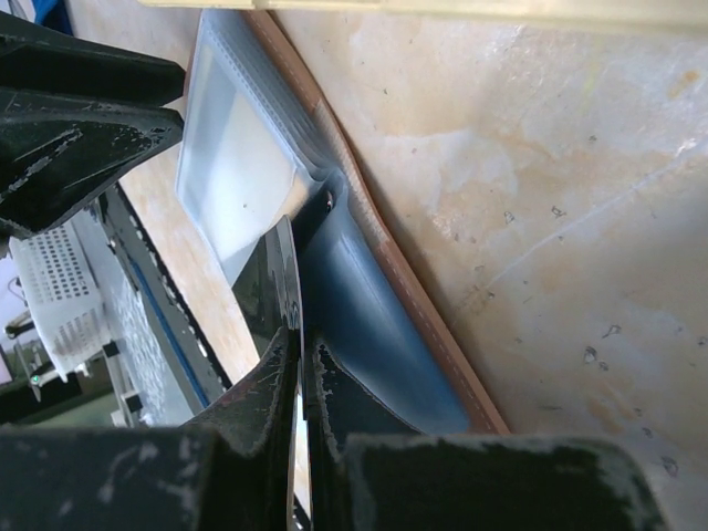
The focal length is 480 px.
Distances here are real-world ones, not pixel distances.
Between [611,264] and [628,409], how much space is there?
2.7cm

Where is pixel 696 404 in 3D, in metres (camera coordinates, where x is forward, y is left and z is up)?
(0.078, -0.053, -0.022)

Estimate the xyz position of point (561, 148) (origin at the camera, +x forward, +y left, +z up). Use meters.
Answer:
(0.081, -0.034, 0.019)

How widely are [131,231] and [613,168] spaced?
1.364 feet

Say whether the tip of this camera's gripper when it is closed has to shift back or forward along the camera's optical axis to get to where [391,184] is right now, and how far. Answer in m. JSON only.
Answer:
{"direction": "back", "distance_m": 0.030}

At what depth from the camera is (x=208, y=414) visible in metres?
0.079

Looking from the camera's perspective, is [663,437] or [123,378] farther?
[123,378]

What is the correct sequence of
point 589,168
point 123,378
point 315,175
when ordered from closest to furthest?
point 589,168, point 315,175, point 123,378

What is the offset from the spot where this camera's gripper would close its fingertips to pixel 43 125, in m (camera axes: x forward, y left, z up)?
(0.003, 0.088, 0.068)

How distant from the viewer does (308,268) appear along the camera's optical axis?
14.3 centimetres

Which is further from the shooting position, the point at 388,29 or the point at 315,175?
the point at 315,175

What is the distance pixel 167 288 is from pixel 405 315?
0.293 metres

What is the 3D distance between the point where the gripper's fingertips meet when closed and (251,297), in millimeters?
35

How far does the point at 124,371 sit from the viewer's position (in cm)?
88.3

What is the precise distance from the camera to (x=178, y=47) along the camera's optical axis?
7.80 inches

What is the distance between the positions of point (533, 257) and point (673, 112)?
0.107 ft

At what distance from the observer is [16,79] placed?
0.552 feet

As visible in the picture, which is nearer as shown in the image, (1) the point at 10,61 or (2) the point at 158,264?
(1) the point at 10,61

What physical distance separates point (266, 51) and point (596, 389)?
0.118 meters

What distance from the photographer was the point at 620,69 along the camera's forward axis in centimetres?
7.1

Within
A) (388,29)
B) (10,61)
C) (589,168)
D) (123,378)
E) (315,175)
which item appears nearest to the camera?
(589,168)

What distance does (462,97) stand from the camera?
0.306 ft

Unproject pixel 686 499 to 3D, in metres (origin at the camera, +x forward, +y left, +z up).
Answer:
(0.084, -0.056, -0.039)

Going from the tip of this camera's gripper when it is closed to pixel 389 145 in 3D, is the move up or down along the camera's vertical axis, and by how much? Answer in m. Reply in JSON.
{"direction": "up", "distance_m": 0.050}

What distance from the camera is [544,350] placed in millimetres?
97

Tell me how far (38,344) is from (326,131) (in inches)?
155.00

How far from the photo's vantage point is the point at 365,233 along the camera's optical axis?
0.411 ft
